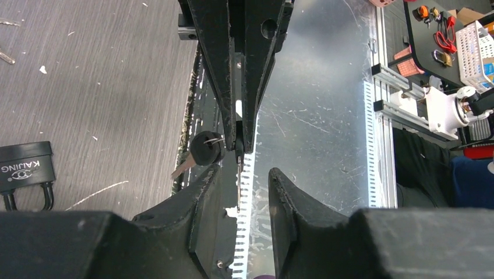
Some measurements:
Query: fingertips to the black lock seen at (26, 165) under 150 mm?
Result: Nope.
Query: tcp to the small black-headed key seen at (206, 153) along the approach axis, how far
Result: ~3.8 cm.
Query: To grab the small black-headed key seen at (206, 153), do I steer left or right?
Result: Left.
